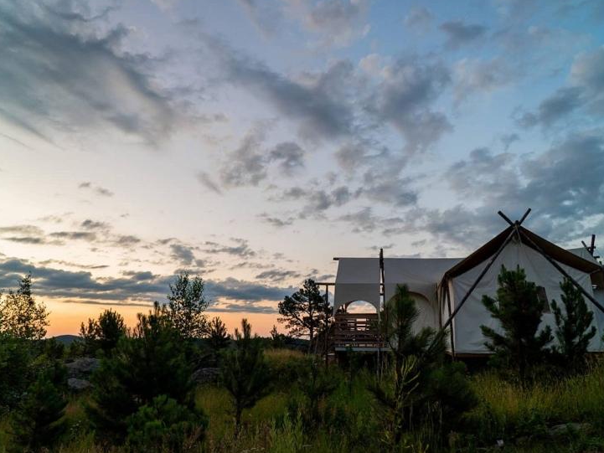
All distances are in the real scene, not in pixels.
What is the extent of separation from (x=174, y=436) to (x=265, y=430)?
6.94 ft

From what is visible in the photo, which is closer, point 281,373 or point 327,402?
point 327,402

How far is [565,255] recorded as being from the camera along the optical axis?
698 inches

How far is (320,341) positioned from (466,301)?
30.8 feet

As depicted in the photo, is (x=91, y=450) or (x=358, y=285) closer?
(x=91, y=450)

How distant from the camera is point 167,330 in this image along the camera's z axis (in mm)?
9441

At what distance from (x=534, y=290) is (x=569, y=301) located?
5.30 ft

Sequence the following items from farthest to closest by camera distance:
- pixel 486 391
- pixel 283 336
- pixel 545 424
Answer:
1. pixel 283 336
2. pixel 486 391
3. pixel 545 424

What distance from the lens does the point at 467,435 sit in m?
7.72

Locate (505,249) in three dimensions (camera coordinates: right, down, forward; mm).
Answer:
(7948, 924, 18016)

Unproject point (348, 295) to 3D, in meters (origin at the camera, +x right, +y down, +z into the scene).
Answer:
(2.17, 3.18, 21.37)

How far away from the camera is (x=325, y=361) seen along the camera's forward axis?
18970 mm

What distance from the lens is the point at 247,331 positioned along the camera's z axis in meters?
9.82

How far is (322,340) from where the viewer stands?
24.7m

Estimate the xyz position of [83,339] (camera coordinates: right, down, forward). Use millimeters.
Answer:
(-12071, 6255, 25650)

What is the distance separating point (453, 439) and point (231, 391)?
172 inches

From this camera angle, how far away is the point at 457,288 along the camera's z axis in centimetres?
1835

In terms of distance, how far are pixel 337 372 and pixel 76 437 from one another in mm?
8448

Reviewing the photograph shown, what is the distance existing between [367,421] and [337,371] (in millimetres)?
8376

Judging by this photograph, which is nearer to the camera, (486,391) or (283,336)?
(486,391)

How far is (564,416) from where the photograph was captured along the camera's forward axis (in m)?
9.11

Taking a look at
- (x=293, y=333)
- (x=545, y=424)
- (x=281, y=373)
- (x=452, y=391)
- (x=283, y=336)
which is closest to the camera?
(x=452, y=391)

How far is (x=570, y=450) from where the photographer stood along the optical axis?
23.6 feet
